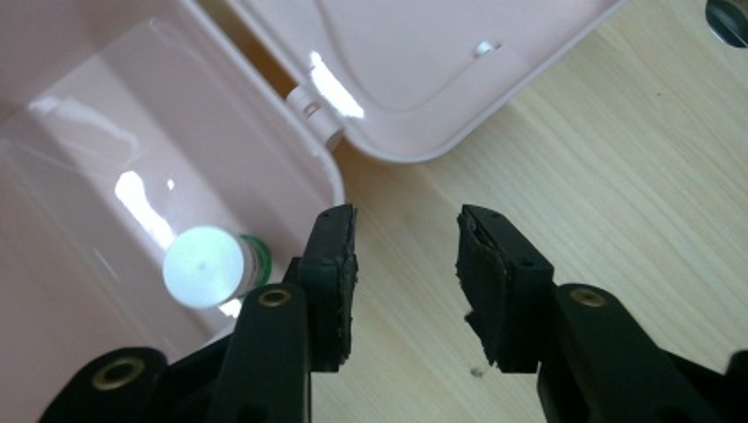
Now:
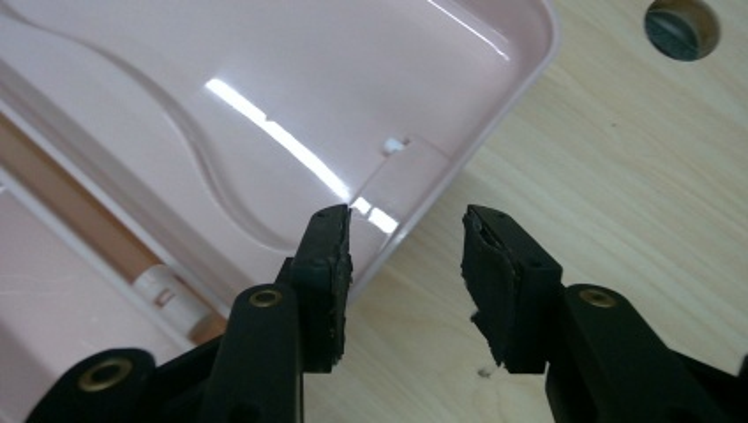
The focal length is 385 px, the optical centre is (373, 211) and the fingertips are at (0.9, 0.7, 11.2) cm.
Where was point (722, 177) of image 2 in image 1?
[746, 157]
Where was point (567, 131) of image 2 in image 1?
[614, 92]
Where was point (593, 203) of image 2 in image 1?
[626, 160]
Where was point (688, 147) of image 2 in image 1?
[721, 125]
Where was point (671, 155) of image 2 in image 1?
[704, 130]
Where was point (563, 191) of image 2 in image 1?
[600, 144]
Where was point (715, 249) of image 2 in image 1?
[726, 218]
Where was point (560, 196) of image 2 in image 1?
[596, 148]
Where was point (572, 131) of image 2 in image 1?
[619, 93]
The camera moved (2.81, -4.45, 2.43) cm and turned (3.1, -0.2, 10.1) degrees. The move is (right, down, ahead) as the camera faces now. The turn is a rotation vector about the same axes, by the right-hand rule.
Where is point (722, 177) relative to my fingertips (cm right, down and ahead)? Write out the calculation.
Same point in image 1: (746, 157)
Lens distortion: small
Without the rotation = (746, 157) rotated by (-3.1, 0.2, -10.1) degrees = (731, 114)
Parallax in y = 114 - 177 = -63 px
Pixels from centre = 114 - 211 = -97 px
Depth = (focal length * move down - pixels from centre * move ahead) / parallax = (385 * (-4.45) - (-97) * 2.43) / (-63) = (-1713.25 - (-235.71)) / (-63) = -1477.54 / (-63) = 23.5 cm
Right of the camera ~ 21.6 cm
Down from the camera ~ -2.1 cm
Offset = (right, down, depth) - fingertips = (21.6, -2.1, 23.5) - (0.9, 0.7, 11.2) = (20.7, -2.8, 12.3) cm
Between the fingers? no
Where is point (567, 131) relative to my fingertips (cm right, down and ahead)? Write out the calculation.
Same point in image 1: (614, 92)
Lens distortion: small
Without the rotation = (614, 92) rotated by (-3.1, 0.2, -10.1) degrees = (589, 75)
Parallax in y = 75 - 131 = -56 px
Pixels from centre = 75 - 211 = -136 px
Depth = (focal length * move down - pixels from centre * move ahead) / parallax = (385 * (-4.45) - (-136) * 2.43) / (-56) = (-1713.25 - (-330.48)) / (-56) = -1382.77 / (-56) = 24.7 cm
Right of the camera = (x - centre x) * depth / focal length = (567 - 373) * 24.7 / 385 = 12.4 cm
Down from the camera = (y - centre y) * depth / focal length = (131 - 211) * 24.7 / 385 = -5.1 cm
Offset = (right, down, depth) - fingertips = (12.4, -5.1, 24.7) - (0.9, 0.7, 11.2) = (11.5, -5.8, 13.5) cm
Between the fingers? no
